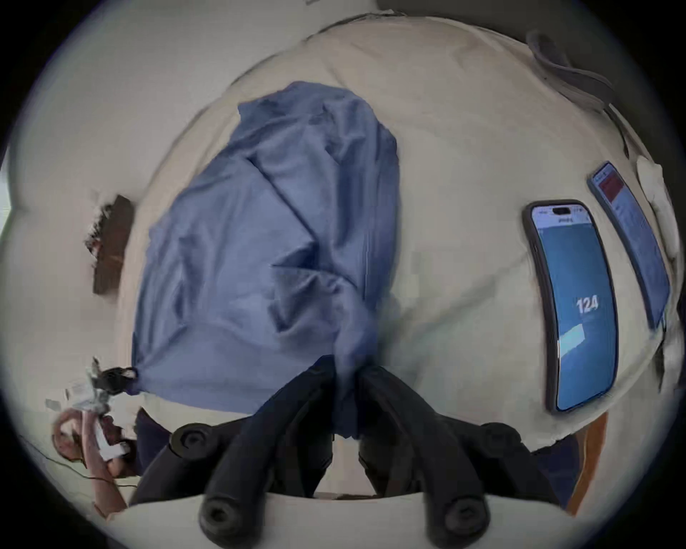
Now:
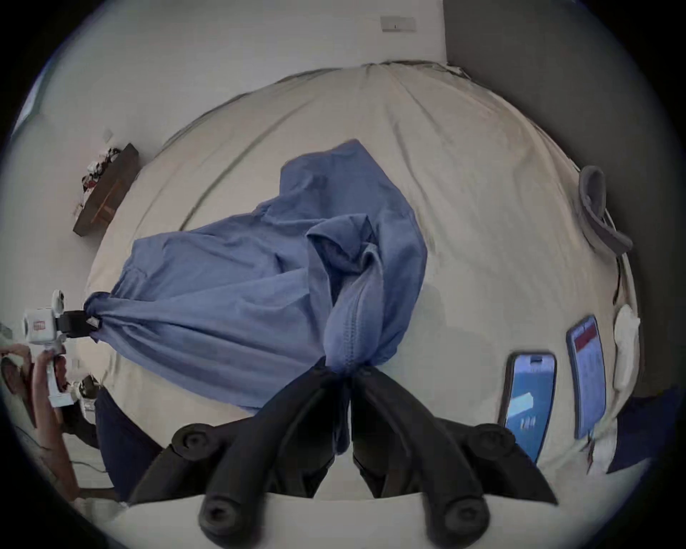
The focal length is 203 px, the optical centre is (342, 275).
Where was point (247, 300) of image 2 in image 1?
[221, 251]
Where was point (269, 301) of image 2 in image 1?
[237, 242]
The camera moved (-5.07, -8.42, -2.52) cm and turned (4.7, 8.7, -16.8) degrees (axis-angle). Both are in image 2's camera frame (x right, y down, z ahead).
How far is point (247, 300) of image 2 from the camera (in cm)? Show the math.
Same point in image 1: (221, 251)
Lens distortion: too large to triangulate
Depth by eye ≈ 21.4 cm
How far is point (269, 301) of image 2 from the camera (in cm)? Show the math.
Same point in image 1: (237, 242)
Lens distortion: too large to triangulate
Depth by eye ≈ 21.0 cm
